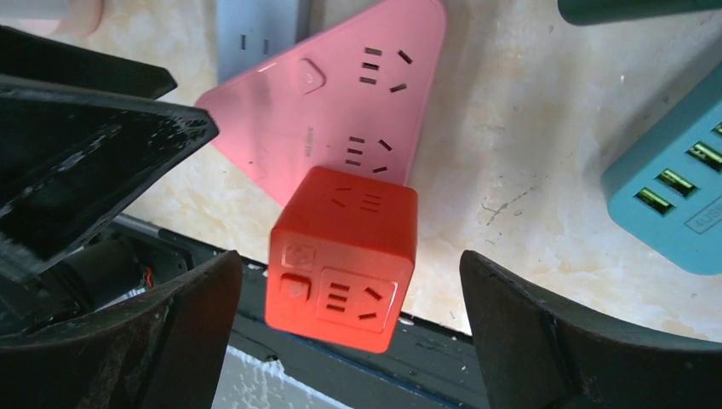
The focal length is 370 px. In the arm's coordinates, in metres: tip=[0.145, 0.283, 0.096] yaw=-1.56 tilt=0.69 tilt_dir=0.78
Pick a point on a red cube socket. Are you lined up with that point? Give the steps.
Red cube socket: pixel (341, 255)
Where the gripper would land if it went straight down: (351, 257)
Error right in the picture ≈ -0.002 m
Error up in the picture ≈ 0.003 m
Picture right, in the arm's axes = (cos(yaw), sin(yaw)) = (cos(-1.56), sin(-1.56)) = (0.011, -1.000)
Picture up, in the arm's axes = (-sin(yaw), cos(yaw)) = (1.000, 0.011)
Move = error right × picture right + error up × picture up = -0.002 × (0.011, -1.000) + 0.003 × (1.000, 0.011) = (0.003, 0.002) m
New position = tip + move = (0.145, 0.283) + (0.003, 0.002) = (0.148, 0.285) m
Distance to move = √(0.003² + 0.002²) = 0.004 m
Lined up (within 0.02 m)? 0.004 < 0.02, so yes
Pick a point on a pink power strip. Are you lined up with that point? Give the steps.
Pink power strip: pixel (324, 108)
Where the gripper would land if it went straight down: (351, 257)
Error right in the picture ≈ -0.038 m
Error up in the picture ≈ 0.051 m
Picture right, in the arm's axes = (cos(yaw), sin(yaw)) = (cos(-1.56), sin(-1.56)) = (0.011, -1.000)
Picture up, in the arm's axes = (-sin(yaw), cos(yaw)) = (1.000, 0.011)
Move = error right × picture right + error up × picture up = -0.038 × (0.011, -1.000) + 0.051 × (1.000, 0.011) = (0.051, 0.039) m
New position = tip + move = (0.145, 0.283) + (0.051, 0.039) = (0.196, 0.322) m
Distance to move = √(0.051² + 0.039²) = 0.064 m
Lined up (within 0.02 m)? 0.064 ≥ 0.02, so no
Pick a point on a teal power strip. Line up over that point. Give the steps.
Teal power strip: pixel (662, 181)
Where the gripper would land if it went straight down: (351, 257)
Error right in the picture ≈ 0.101 m
Error up in the picture ≈ 0.034 m
Picture right, in the arm's axes = (cos(yaw), sin(yaw)) = (cos(-1.56), sin(-1.56)) = (0.011, -1.000)
Picture up, in the arm's axes = (-sin(yaw), cos(yaw)) = (1.000, 0.011)
Move = error right × picture right + error up × picture up = 0.101 × (0.011, -1.000) + 0.034 × (1.000, 0.011) = (0.035, -0.101) m
New position = tip + move = (0.145, 0.283) + (0.035, -0.101) = (0.180, 0.182) m
Distance to move = √(0.035² + (-0.101)²) = 0.107 m
Already lined up (within 0.02 m)? 0.107 ≥ 0.02, so no
